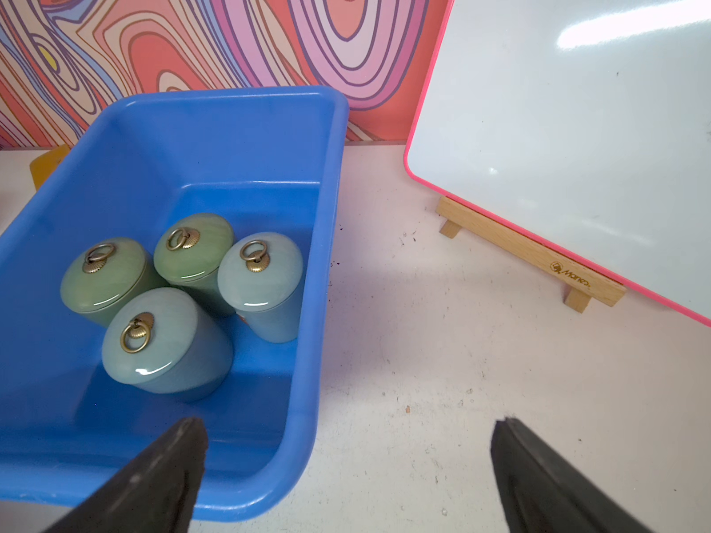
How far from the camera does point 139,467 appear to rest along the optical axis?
7.6 cm

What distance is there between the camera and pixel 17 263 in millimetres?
281

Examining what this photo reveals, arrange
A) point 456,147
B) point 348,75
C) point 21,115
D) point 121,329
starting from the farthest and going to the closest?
point 21,115 > point 348,75 > point 456,147 > point 121,329

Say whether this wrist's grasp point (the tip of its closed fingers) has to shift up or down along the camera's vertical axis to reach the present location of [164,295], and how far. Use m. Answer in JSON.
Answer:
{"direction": "up", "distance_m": 0.026}

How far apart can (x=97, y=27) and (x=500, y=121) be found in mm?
567

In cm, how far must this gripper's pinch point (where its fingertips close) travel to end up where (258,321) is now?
20.9

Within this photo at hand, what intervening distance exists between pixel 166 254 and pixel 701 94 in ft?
1.495

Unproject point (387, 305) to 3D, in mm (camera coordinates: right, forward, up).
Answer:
(37, 351, -42)

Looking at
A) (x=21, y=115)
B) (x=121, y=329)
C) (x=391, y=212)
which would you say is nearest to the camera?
(x=121, y=329)

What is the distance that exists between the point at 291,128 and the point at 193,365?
0.956 ft

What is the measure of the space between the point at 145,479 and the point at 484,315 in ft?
1.079

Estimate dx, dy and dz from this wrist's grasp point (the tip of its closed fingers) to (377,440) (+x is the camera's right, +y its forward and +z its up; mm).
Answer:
(20, 185, -102)

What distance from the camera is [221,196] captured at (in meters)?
0.453

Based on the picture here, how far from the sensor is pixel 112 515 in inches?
2.61

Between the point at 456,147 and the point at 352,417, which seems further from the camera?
the point at 456,147

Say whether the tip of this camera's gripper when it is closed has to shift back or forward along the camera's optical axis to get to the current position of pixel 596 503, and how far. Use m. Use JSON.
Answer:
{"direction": "back", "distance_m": 0.031}

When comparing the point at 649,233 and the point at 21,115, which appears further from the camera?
the point at 21,115

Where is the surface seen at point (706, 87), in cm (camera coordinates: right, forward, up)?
(25.7, 21.8, 12.2)

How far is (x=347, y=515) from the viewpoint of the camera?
0.252 m

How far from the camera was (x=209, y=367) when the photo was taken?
0.939ft

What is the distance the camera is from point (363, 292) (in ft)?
1.183

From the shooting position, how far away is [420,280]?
0.365 meters

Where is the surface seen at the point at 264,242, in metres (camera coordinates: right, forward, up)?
(-0.086, 0.280, 0.021)

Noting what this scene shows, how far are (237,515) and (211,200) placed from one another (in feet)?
1.292

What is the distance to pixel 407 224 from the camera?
0.411 m

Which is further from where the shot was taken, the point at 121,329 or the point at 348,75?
the point at 348,75

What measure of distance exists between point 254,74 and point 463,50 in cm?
32.6
